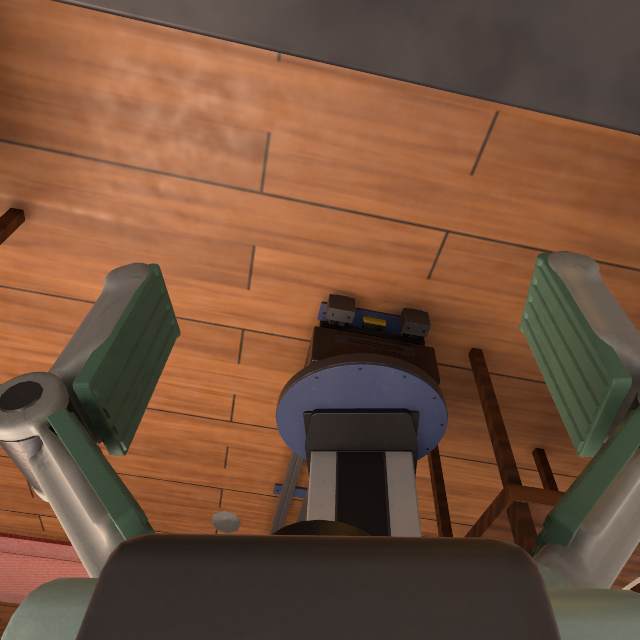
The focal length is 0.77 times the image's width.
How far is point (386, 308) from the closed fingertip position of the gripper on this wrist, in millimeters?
1205

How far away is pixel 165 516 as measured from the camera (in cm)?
208.9

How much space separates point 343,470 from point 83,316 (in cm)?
83.1

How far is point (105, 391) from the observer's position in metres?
0.103

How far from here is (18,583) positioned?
2.541 metres

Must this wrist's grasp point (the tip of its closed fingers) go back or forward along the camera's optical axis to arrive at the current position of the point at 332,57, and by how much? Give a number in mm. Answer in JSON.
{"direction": "forward", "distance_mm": 19}

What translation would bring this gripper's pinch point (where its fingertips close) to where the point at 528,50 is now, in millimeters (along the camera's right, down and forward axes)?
(57, -75, 16)

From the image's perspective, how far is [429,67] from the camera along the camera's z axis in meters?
0.156

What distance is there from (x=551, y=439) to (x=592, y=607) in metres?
1.798

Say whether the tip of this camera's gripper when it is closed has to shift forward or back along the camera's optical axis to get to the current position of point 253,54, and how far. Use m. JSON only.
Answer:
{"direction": "forward", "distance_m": 0.814}

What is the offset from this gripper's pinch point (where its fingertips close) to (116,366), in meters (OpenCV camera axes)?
(-0.051, 0.017, -0.028)

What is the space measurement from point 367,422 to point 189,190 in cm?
69.5

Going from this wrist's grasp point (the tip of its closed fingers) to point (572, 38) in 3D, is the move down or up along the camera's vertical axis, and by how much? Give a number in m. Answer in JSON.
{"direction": "up", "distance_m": 0.077}

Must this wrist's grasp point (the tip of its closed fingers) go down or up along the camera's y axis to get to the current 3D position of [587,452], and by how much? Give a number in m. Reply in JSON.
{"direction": "down", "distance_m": 0.035}

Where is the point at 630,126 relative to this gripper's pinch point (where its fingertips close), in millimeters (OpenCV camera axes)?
(96, -57, 29)

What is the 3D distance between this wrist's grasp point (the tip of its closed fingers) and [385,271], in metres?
1.134

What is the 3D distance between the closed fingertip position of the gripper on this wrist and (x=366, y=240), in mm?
1083

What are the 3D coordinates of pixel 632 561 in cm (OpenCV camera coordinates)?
(73.1, 56.5, 116.6)

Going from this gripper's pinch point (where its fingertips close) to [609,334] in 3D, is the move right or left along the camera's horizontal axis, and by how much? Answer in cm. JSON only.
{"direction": "right", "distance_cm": 5.1}

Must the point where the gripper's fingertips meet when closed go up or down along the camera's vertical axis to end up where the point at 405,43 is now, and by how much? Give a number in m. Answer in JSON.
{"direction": "up", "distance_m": 0.077}
